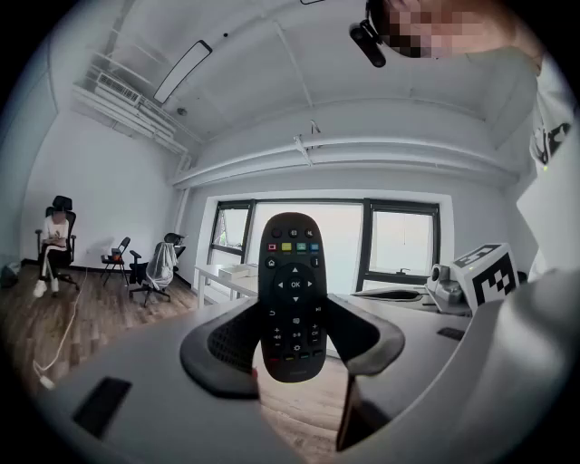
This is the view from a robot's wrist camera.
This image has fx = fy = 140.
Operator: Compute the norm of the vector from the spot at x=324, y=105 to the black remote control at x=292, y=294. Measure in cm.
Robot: 235
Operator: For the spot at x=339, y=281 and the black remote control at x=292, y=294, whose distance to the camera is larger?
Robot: spot at x=339, y=281
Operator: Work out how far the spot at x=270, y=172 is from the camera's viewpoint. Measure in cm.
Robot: 171
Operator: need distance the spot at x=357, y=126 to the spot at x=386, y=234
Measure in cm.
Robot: 132
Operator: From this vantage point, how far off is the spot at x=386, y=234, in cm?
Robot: 137
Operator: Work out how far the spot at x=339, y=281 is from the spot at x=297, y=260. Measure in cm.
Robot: 165
